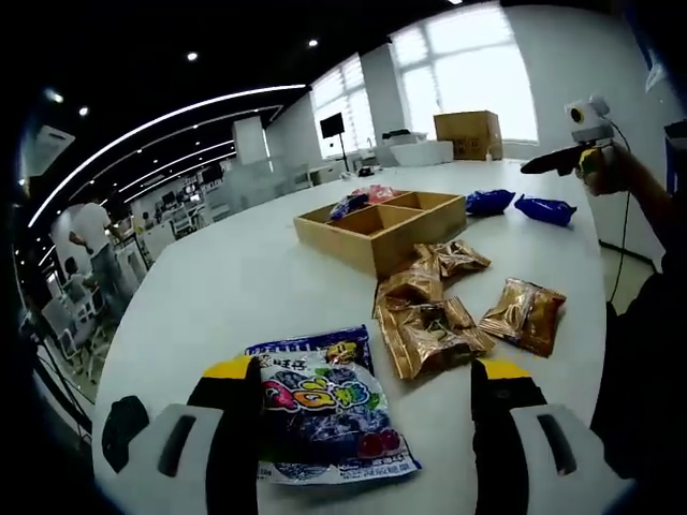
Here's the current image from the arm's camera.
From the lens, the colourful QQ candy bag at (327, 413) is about 0.1 meters away.
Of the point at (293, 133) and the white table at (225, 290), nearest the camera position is the white table at (225, 290).
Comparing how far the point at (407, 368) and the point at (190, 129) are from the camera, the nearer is the point at (407, 368).
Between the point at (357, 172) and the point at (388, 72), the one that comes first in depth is the point at (357, 172).
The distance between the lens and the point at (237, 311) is 0.2 meters.
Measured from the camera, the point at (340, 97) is 3.4 meters away.
